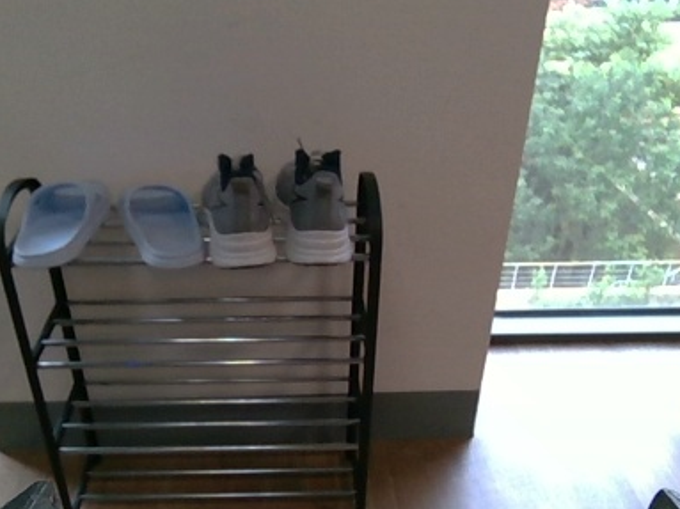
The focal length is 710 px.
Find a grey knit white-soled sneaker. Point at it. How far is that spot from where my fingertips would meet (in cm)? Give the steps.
Where the fingertips would meet: at (350, 507), depth ≈ 10.0 cm
Grey knit white-soled sneaker: at (233, 199), depth ≈ 94.8 cm
Forward = object depth − fingertip depth = 94.8 − 10.0 = 84.8 cm
Right of the fingertips ≈ -9.1 cm
Down from the fingertips ≈ -22.3 cm
Total distance = √(forward² + right² + down²) = √(84.8² + (-9.1)² + (-22.3)²) = 88.2 cm
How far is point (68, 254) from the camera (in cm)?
88.6
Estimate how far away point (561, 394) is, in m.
1.456
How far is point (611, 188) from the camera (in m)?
1.556
